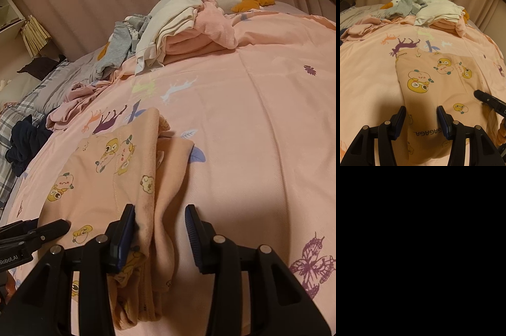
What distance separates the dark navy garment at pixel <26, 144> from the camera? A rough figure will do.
402 mm.

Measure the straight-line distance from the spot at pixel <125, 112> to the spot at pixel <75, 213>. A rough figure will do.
212 mm.

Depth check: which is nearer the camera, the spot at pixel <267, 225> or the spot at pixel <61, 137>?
The spot at pixel <267, 225>.

